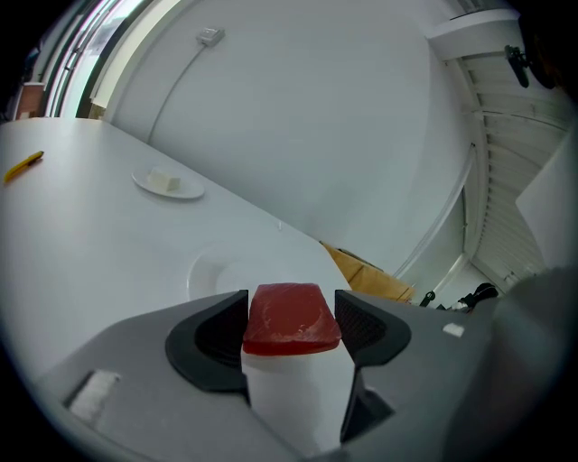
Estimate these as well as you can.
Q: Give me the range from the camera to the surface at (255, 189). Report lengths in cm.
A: 50.6 centimeters
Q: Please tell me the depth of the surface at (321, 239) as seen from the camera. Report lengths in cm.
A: 67.2 centimeters
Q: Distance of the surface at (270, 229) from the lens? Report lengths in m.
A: 0.321 meters
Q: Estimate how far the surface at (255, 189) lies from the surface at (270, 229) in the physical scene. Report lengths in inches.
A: 10.0 inches
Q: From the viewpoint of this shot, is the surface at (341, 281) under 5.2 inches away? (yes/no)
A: no
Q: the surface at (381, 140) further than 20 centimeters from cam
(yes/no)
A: yes
